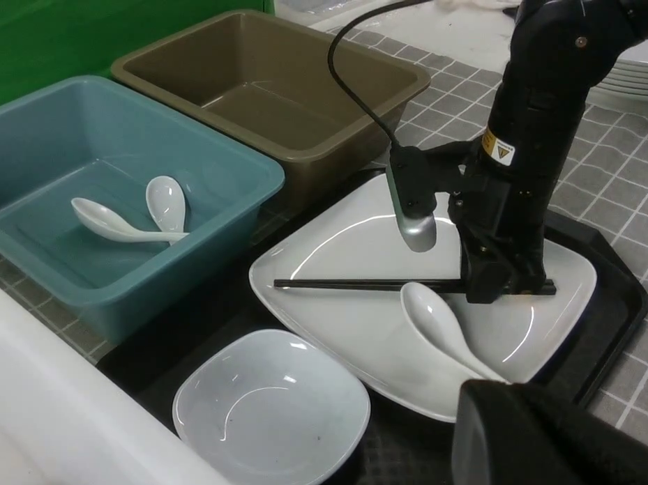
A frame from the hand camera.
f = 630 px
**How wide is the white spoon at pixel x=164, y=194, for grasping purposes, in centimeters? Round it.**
4 cm

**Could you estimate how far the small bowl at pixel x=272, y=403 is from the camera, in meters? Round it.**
0.47 m

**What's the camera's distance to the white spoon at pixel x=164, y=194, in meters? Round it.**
0.64 m

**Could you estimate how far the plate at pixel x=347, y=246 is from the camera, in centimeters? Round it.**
59 cm

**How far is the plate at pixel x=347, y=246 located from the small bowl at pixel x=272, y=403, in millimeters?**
185 mm

